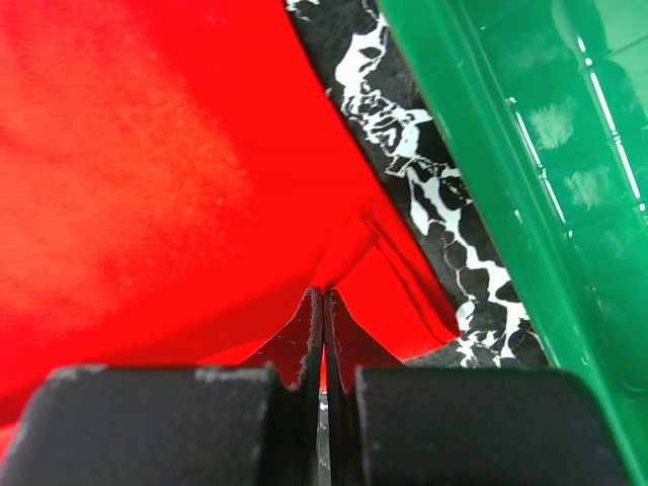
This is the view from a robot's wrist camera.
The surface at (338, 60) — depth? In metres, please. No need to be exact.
Its depth is about 0.16 m.

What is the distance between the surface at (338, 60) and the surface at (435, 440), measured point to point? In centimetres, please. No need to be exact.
About 15 cm, straight-line.

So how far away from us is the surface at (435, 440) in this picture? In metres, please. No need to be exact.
0.03 m from the camera.

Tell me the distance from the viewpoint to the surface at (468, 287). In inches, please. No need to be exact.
7 in, roughly.

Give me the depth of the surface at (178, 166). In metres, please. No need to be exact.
The depth is 0.19 m.

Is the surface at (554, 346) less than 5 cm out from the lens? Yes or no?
No.

